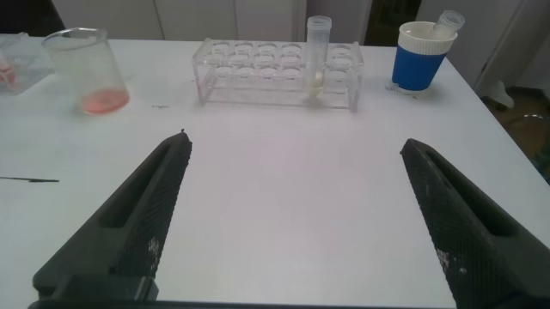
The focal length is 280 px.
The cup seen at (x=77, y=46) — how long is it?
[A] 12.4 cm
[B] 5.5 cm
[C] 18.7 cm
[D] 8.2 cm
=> [A] 12.4 cm
